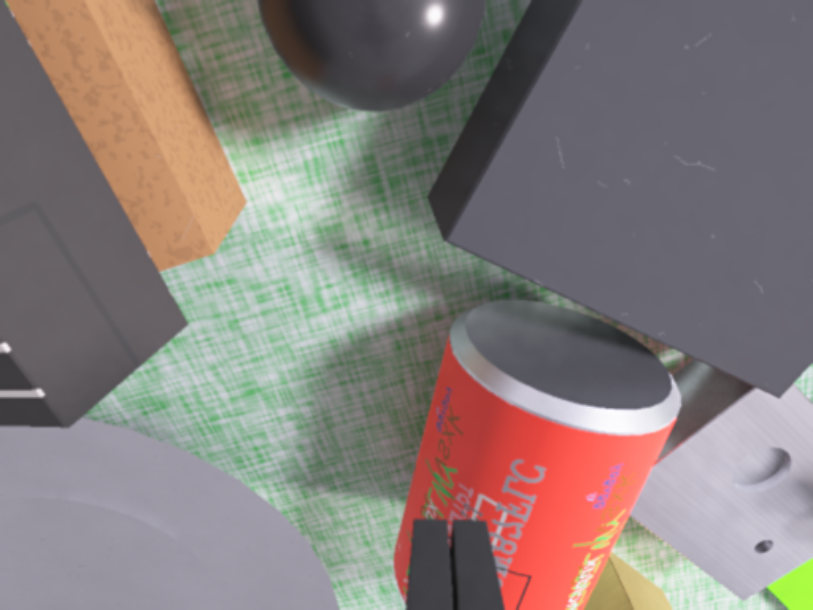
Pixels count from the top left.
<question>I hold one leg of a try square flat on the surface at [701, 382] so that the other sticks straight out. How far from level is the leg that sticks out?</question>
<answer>~0 degrees</answer>
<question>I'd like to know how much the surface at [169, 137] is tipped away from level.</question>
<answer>~90 degrees</answer>
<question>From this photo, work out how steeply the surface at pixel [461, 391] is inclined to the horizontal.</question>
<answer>~68 degrees</answer>
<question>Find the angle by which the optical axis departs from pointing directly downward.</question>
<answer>~27 degrees</answer>
